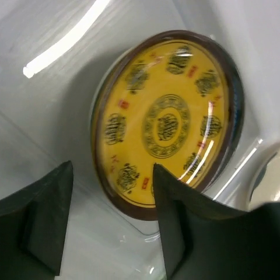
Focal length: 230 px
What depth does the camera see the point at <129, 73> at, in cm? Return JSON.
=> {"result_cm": 16.7}
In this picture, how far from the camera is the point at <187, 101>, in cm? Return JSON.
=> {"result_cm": 20.7}
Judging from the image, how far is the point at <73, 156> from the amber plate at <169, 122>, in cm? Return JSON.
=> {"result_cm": 8.9}
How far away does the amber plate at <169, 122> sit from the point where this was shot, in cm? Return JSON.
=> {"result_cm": 20.3}
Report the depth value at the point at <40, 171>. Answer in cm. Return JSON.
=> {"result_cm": 18.3}
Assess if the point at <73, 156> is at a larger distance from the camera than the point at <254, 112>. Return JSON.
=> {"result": false}
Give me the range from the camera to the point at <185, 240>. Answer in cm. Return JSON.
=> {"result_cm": 7.4}
